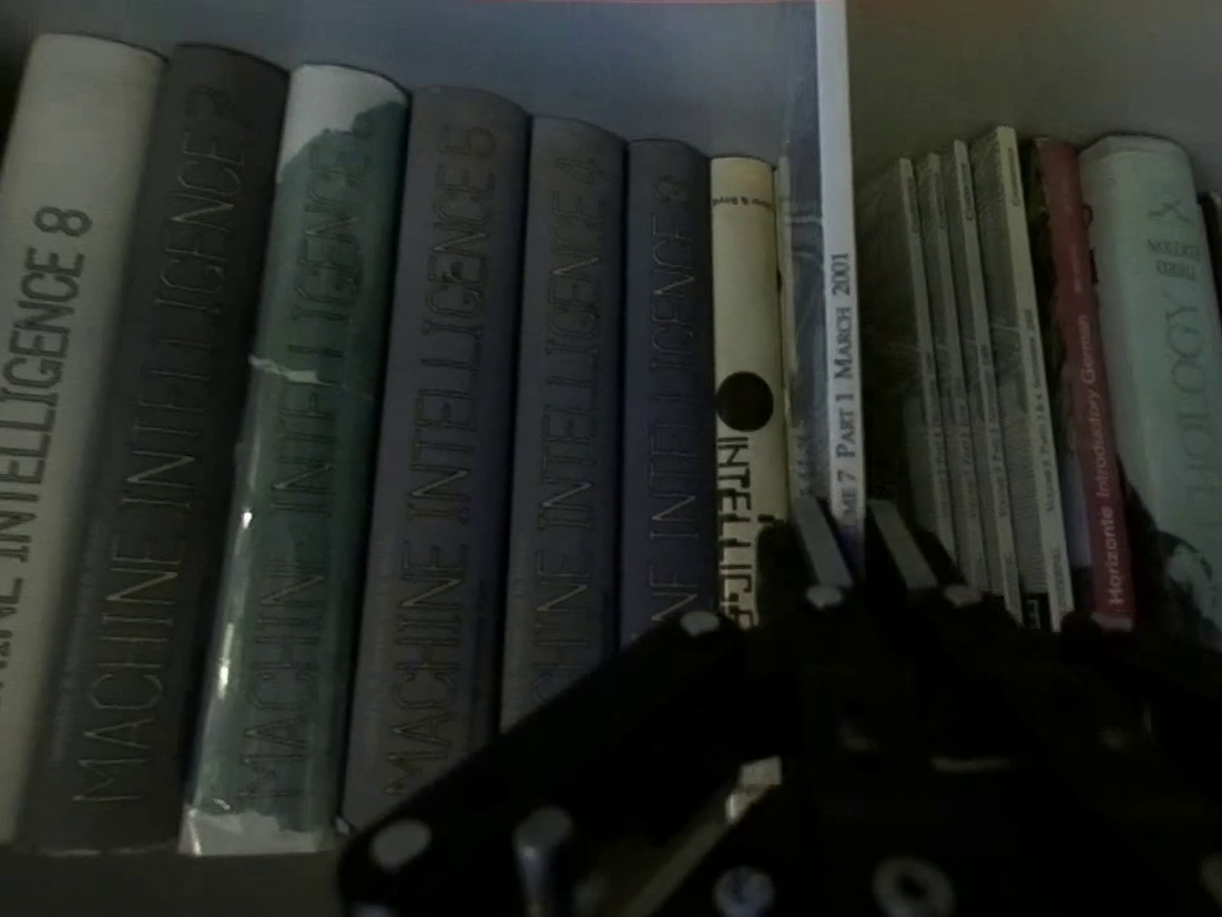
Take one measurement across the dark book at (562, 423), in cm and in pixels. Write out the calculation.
Physical span ≈ 3.7 cm
Opposite edges: (515, 422), (617, 426)
Apparent span = √((617 - 515)² + (426 - 422)²) = 102 px
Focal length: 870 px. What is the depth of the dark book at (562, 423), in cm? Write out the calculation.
Depth = focal length · physical span / apparent span = 870 · 3.7 / 102 = 31.6 cm
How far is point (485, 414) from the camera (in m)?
0.297
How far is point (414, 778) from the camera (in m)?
0.267
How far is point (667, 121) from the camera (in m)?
0.332
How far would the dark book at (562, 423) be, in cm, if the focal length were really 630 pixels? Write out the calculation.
Depth = focal length · physical span / apparent span = 630 · 3.7 / 102 = 22.9 cm
